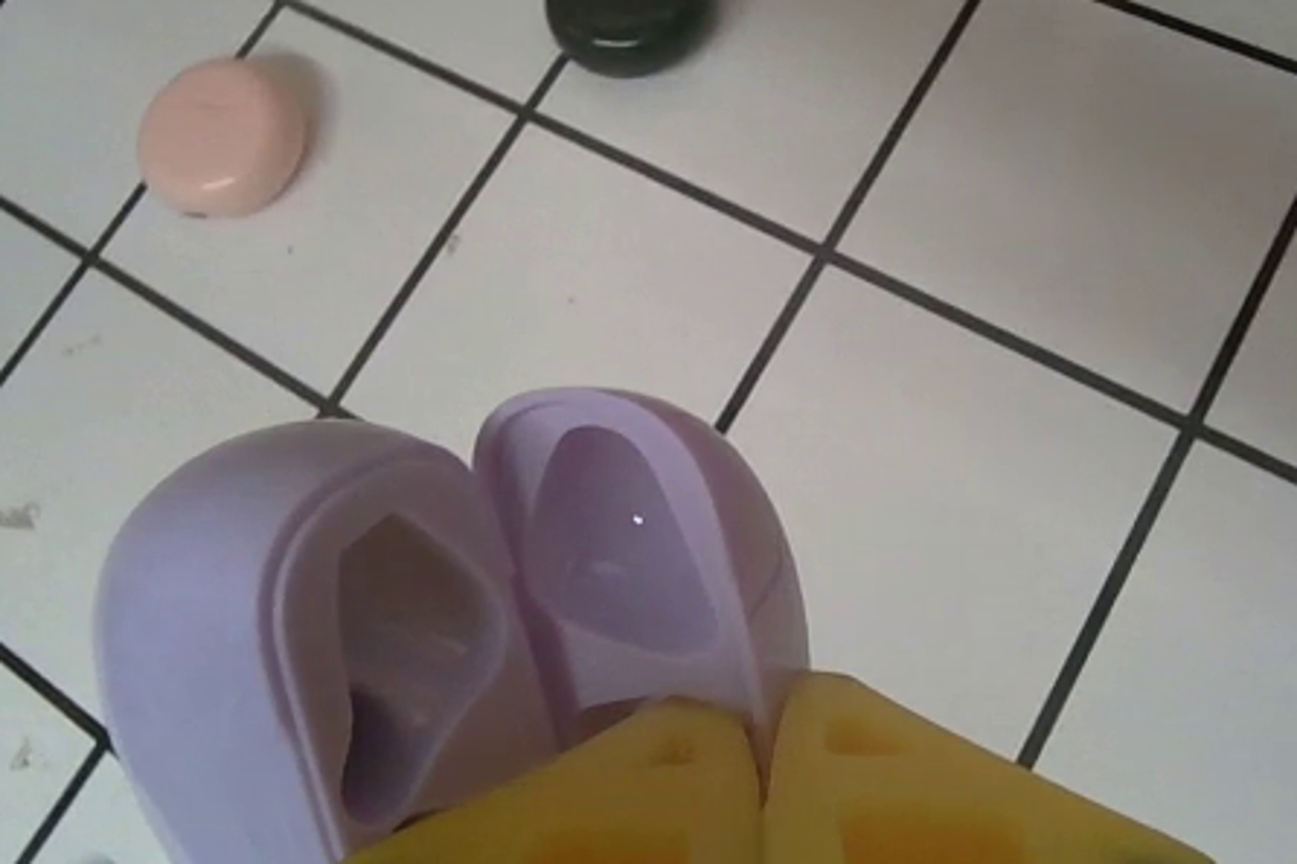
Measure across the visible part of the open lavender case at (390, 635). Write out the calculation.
Physical span: about 4.9 cm
Opposite edges: (113, 741), (766, 494)
Apparent span = sqrt((766 - 113)^2 + (741 - 494)^2) = 698 px
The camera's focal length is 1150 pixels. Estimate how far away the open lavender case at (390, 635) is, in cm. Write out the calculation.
Depth = focal length * physical span / apparent span = 1150 * 4.9 / 698 = 8.1 cm
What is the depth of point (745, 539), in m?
0.082
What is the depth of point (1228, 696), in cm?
24.9
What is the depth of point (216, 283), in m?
0.334
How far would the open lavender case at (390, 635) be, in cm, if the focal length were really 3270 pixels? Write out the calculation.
Depth = focal length * physical span / apparent span = 3270 * 4.9 / 698 = 23.0 cm
